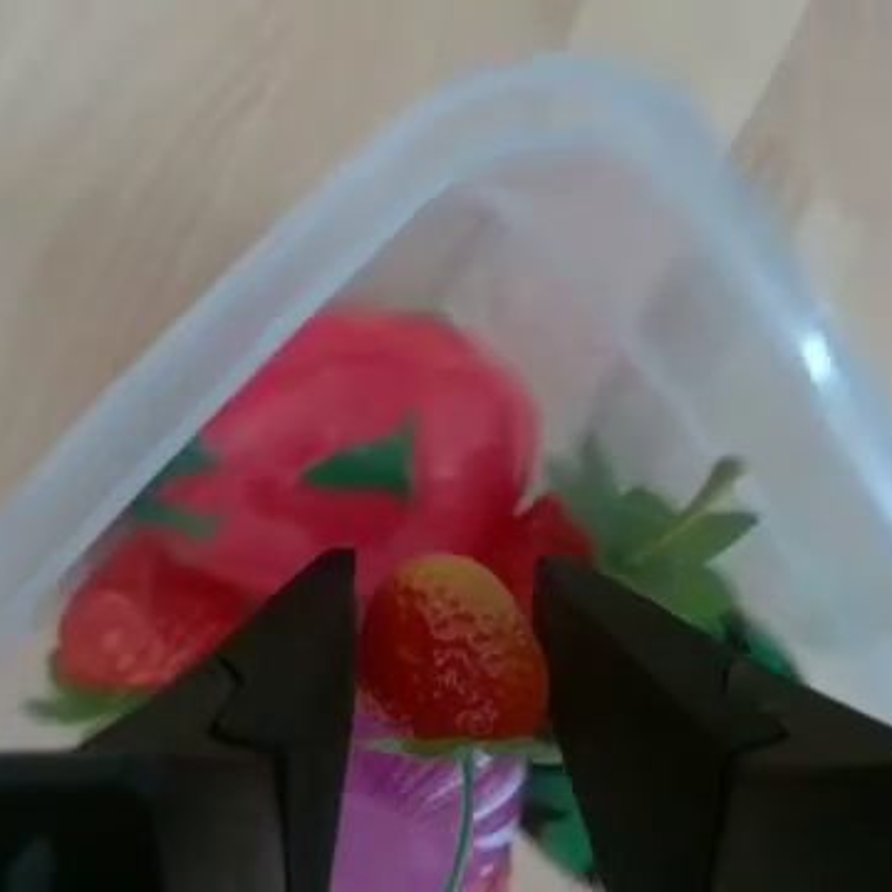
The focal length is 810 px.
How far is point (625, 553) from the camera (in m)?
0.126
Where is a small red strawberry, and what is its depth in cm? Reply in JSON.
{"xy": [452, 618], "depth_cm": 10.3}
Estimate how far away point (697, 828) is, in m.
0.063
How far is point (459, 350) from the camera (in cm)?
12.9
